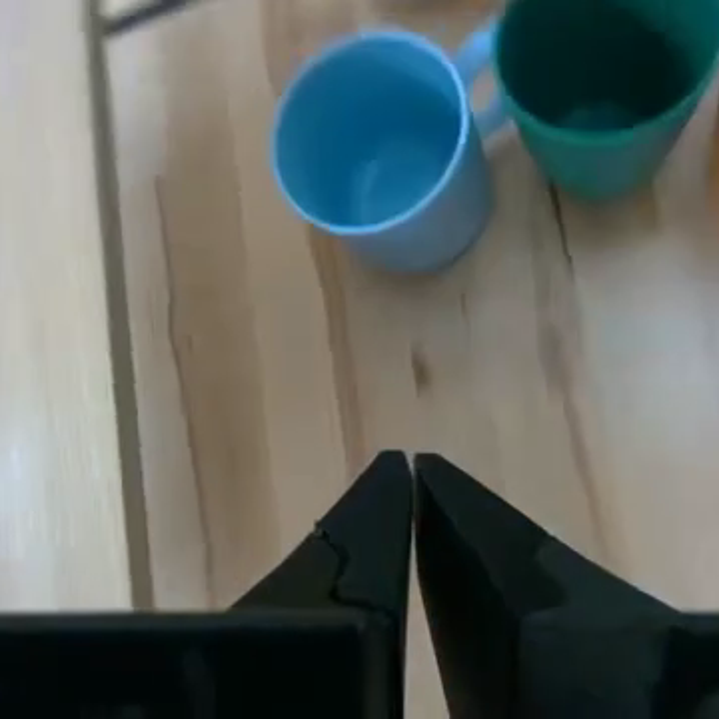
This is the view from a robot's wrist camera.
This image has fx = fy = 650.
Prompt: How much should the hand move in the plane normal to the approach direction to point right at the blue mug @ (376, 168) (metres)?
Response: It's 0.002 metres right and 0.037 metres up.

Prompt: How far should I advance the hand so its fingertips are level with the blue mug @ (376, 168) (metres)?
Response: 0.254 metres along the approach axis.

